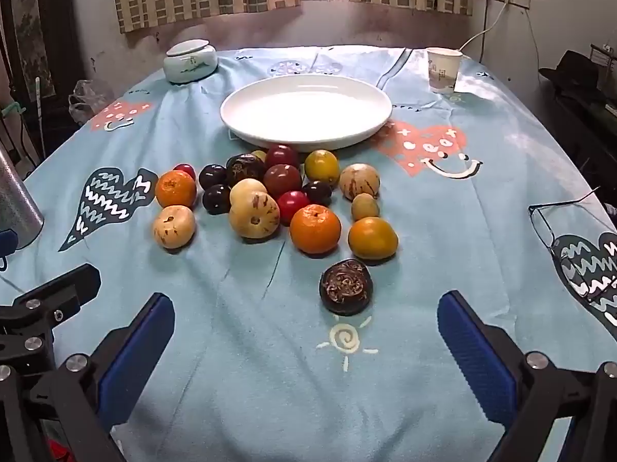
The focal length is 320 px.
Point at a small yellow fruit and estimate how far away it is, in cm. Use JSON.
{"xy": [364, 206], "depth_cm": 29.4}
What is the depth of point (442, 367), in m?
0.185
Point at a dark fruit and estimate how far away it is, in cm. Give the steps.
Position in the image: (344, 287)
Edge pixels: (337, 263), (354, 314)
Span in the image = √((354 - 337)² + (314 - 263)²) = 54 px
True span ≈ 4.2 cm
Depth = focal length · true span / span in the image = 320 · 4.2 / 54 = 24.9 cm
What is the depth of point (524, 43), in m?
0.990
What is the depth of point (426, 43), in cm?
112.0
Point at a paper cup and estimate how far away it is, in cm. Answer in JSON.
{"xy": [444, 61], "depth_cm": 50.0}
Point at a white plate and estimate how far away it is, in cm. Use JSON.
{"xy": [305, 112], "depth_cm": 48.7}
